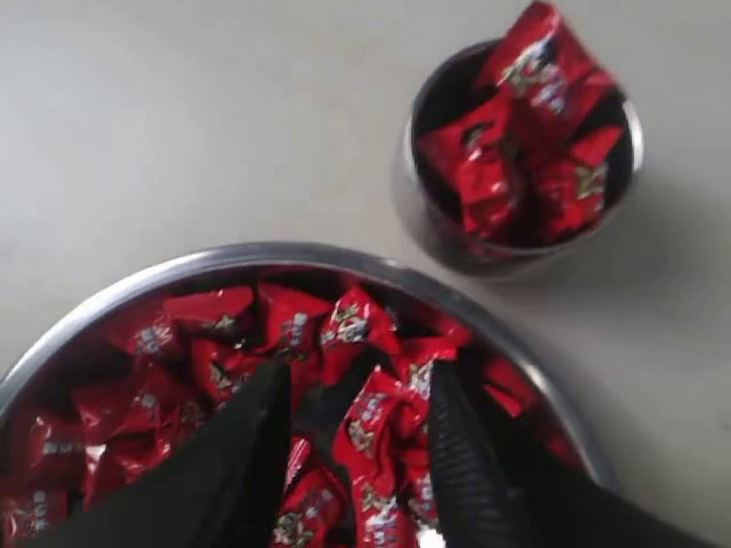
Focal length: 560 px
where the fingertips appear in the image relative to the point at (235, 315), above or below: below
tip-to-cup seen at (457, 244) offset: right: 29 millimeters, up: 15 millimeters, forward: 56 millimeters
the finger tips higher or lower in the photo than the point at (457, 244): lower
